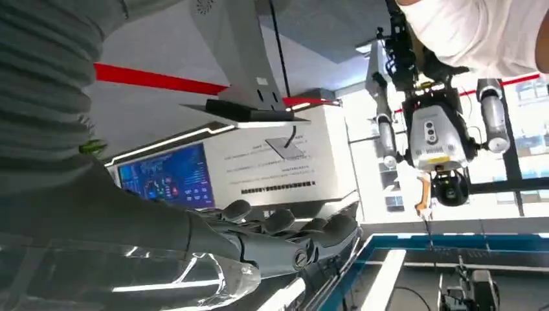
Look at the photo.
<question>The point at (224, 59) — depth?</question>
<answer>The point at (224, 59) sits about 109.4 centimeters away.</answer>
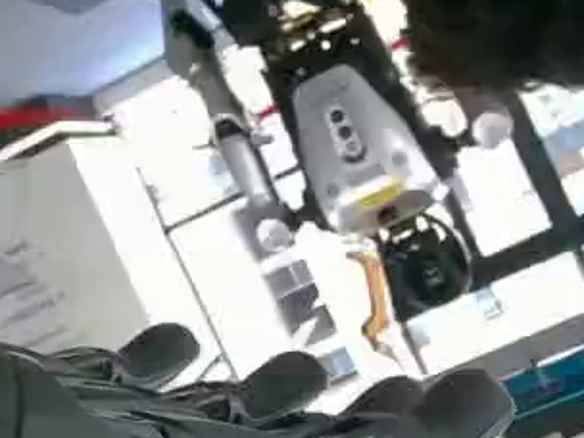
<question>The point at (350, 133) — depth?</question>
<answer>The point at (350, 133) sits about 198.7 centimeters away.</answer>
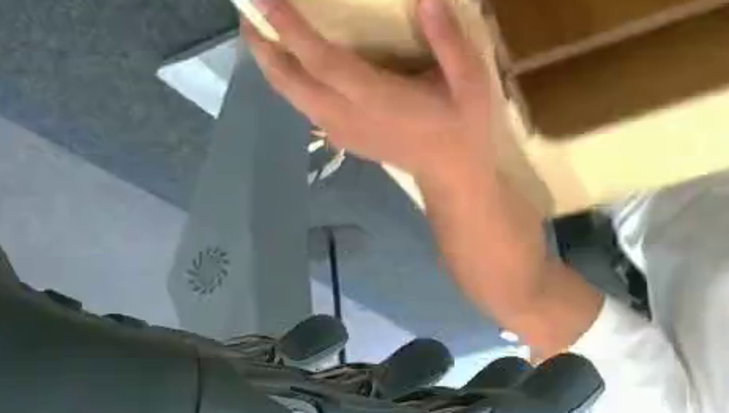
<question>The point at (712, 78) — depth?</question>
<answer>The point at (712, 78) sits about 23.3 centimeters away.</answer>
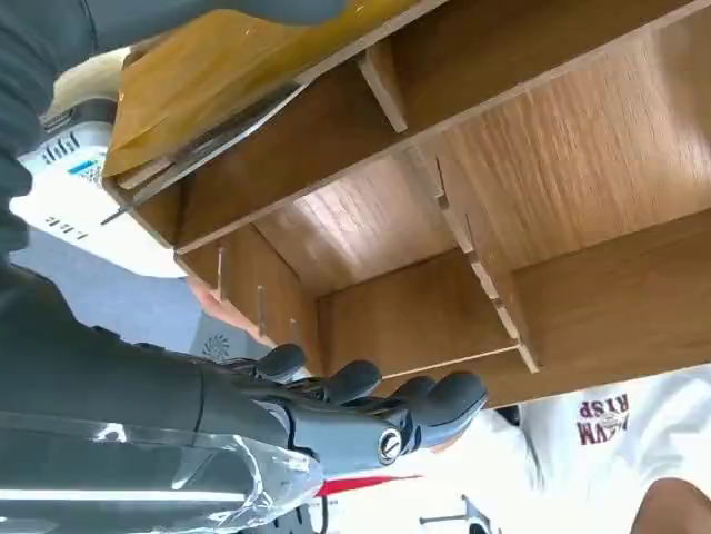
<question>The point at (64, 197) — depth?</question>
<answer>The point at (64, 197) sits about 23.2 centimeters away.</answer>
